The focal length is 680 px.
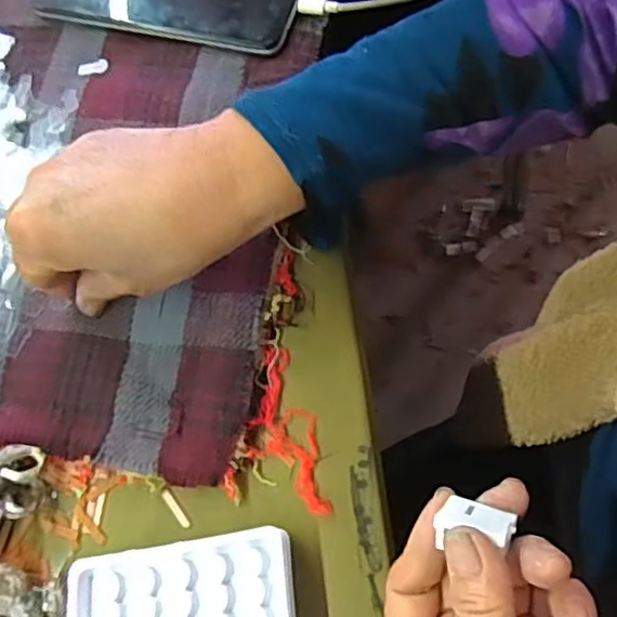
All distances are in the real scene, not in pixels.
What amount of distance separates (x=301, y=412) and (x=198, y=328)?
0.217 ft

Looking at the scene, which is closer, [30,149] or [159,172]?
[159,172]

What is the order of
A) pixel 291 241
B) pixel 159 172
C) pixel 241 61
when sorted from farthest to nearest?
1. pixel 241 61
2. pixel 291 241
3. pixel 159 172

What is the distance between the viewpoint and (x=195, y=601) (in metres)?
0.298

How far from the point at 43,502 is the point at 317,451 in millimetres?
135

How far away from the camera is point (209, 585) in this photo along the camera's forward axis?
299 mm

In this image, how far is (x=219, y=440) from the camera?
322mm

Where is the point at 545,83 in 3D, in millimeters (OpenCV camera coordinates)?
(108, -101, 298)

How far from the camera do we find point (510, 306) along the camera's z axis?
1.103m

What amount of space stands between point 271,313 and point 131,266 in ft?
0.243

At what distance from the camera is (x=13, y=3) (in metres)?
0.449

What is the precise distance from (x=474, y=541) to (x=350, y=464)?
99 millimetres

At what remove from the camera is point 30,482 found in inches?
13.48

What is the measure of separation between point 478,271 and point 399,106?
34.57 inches

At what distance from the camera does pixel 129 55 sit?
0.417 metres

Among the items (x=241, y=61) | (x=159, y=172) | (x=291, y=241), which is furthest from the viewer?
(x=241, y=61)

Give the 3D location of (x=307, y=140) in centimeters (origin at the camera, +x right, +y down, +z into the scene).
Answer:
(0.2, -6.8, 28.0)

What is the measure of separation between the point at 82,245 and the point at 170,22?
185 millimetres

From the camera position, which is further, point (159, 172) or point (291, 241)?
point (291, 241)

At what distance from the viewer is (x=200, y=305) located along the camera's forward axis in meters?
0.351

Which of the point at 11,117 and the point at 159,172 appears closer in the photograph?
the point at 159,172

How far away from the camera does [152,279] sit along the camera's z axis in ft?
1.011

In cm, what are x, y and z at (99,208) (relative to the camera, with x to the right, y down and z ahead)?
(-8.1, -3.9, 28.5)
